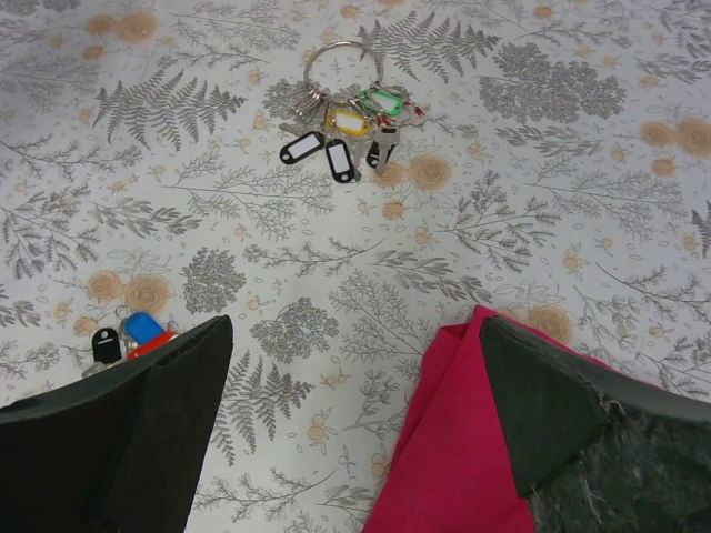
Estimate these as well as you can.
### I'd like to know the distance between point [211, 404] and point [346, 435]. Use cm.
Roughly 25 centimetres.

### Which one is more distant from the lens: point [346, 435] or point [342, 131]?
Point [342, 131].

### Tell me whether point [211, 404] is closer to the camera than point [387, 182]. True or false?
True.

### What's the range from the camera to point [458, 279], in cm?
Roughly 39 centimetres.

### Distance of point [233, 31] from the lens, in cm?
Roughly 48 centimetres.

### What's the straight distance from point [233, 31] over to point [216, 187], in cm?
Roughly 19 centimetres.

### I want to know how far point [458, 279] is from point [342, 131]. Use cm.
Roughly 19 centimetres.

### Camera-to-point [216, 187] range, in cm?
Roughly 42 centimetres.

